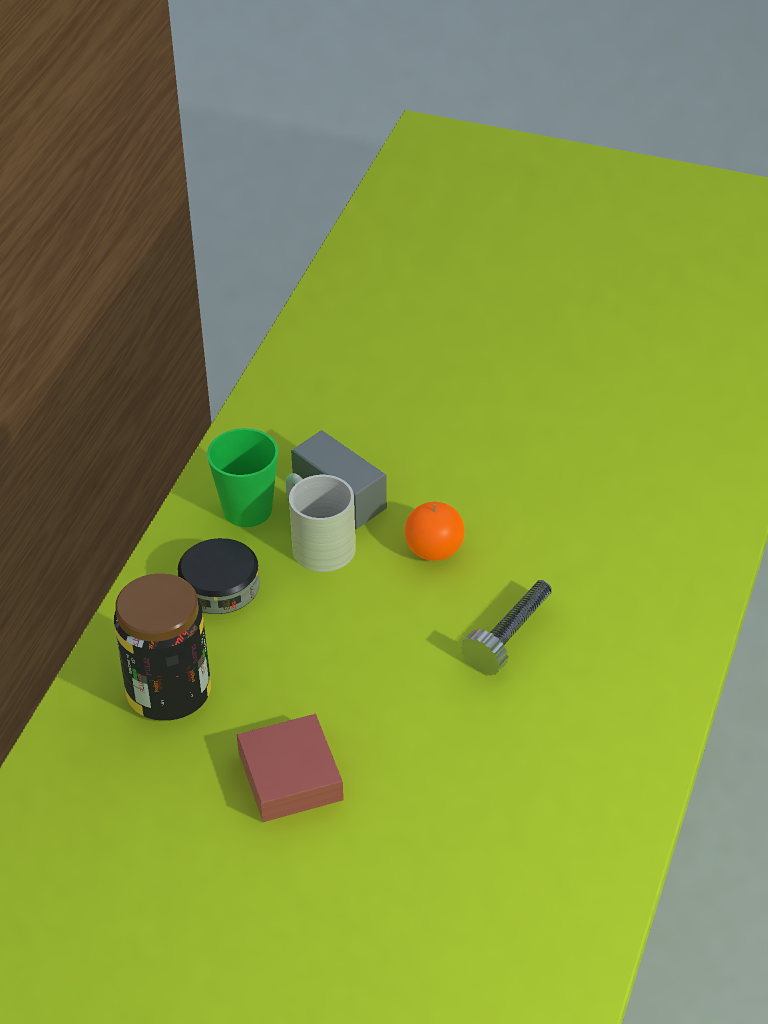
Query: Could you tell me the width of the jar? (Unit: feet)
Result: Approx. 0.3 ft
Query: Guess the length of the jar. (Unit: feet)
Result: Approx. 0.5 ft
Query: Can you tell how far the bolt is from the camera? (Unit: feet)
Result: Approx. 6.5 ft
